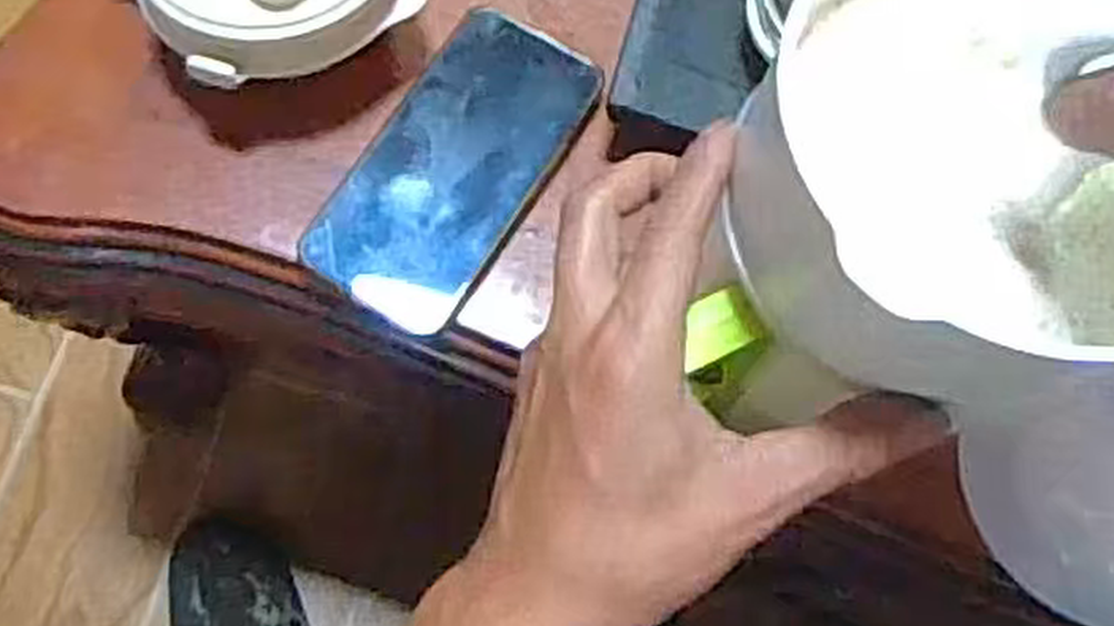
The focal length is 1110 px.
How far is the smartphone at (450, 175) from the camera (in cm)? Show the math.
Edge pixels: (553, 40), (360, 306)
Physical size across the line of sight ≈ 15.0 cm
Size in pixels = √((553 - 360)² + (306 - 40)²) = 329 px
Distance from the camera = focal length · physical size / size in pixels = 1110 · 15.0 / 329 = 50.6 cm
